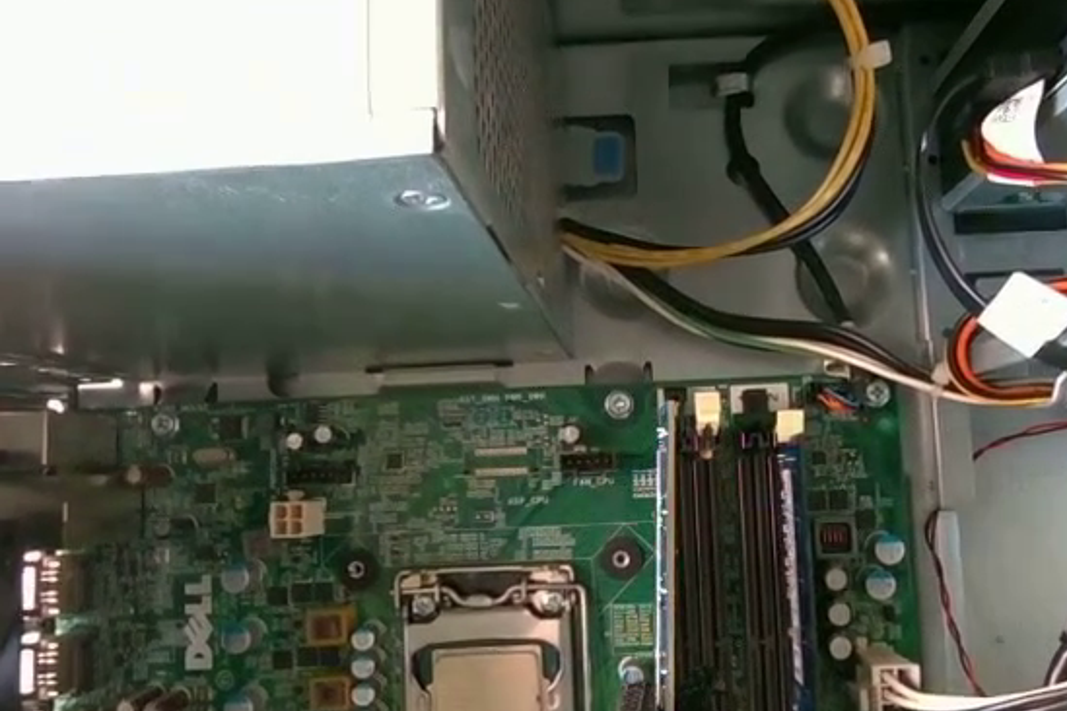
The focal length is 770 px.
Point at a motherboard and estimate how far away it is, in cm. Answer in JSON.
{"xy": [374, 597], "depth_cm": 21.7}
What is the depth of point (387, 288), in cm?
13.7
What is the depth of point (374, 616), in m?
0.216
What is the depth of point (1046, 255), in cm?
22.5
